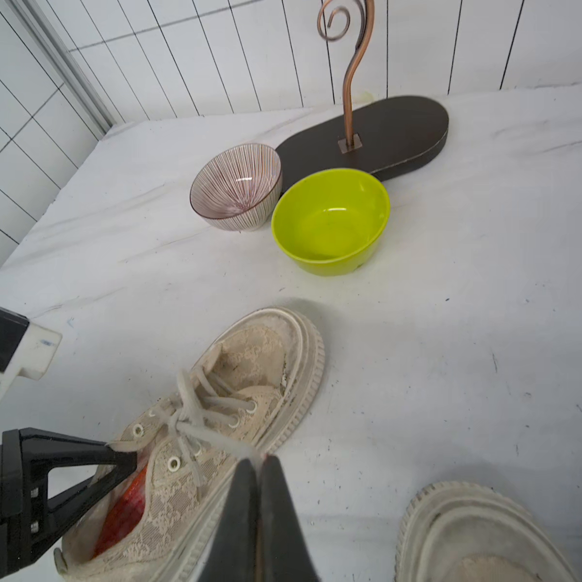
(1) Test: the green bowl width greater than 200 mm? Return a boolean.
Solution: false
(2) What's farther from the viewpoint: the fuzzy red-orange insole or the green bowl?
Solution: the green bowl
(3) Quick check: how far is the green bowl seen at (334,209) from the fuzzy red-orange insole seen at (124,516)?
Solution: 325 mm
